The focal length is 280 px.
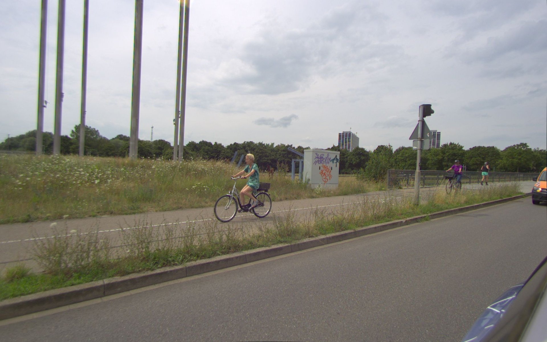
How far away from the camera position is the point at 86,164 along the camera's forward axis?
13023 millimetres

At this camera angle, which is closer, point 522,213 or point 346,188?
point 522,213

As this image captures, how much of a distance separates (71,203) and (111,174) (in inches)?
194

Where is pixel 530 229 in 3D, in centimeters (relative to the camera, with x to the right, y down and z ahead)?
(672, 152, 730)

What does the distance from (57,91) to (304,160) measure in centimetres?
1276

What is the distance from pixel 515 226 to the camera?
768 cm

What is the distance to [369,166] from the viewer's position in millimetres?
20681

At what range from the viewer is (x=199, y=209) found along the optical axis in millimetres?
8280

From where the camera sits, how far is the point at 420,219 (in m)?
8.32

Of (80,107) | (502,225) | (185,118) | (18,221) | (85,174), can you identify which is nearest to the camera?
(18,221)

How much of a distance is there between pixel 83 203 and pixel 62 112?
960 centimetres

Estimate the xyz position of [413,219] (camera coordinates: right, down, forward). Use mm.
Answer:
(4122, 1417, 8092)

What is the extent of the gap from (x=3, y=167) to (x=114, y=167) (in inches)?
164

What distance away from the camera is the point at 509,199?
1408 cm

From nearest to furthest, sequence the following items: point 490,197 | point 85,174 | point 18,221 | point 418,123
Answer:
point 18,221, point 418,123, point 85,174, point 490,197

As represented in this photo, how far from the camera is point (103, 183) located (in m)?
11.3

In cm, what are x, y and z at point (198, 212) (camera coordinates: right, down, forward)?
(-199, 119, 784)

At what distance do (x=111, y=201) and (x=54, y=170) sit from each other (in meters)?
6.09

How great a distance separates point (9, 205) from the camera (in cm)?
718

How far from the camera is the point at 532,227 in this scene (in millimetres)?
7565

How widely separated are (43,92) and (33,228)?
1463 cm

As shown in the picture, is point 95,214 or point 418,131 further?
point 418,131
